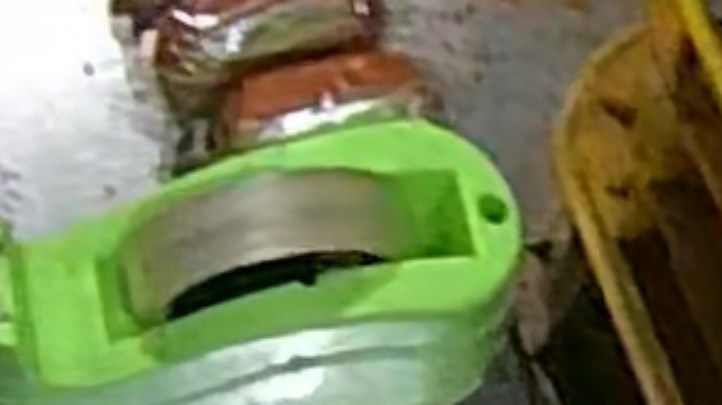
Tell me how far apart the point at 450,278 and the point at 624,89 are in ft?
0.276

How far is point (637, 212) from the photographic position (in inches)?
19.72

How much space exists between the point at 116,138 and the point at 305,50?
0.361ft

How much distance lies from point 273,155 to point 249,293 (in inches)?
1.87

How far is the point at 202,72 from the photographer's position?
600mm

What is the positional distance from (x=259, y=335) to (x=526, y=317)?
0.139 m

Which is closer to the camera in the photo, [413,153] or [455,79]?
[413,153]

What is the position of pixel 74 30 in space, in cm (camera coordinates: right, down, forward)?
(-12.0, -7.2, 68.7)

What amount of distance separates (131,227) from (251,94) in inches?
3.12

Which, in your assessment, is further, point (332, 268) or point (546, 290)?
point (546, 290)

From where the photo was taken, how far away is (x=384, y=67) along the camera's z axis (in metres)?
0.600

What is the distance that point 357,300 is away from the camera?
537mm

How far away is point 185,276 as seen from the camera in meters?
0.529

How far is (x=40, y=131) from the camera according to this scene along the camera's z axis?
0.671 meters

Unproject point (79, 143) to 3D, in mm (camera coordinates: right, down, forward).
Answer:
(-115, -24, 668)

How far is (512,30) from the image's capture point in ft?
2.279

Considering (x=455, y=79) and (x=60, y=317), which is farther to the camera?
(x=455, y=79)

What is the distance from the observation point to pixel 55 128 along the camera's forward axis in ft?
2.203

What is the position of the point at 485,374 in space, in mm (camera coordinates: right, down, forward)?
(47, 66, 631)

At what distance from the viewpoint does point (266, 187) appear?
52.4 cm

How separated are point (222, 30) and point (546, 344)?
174mm
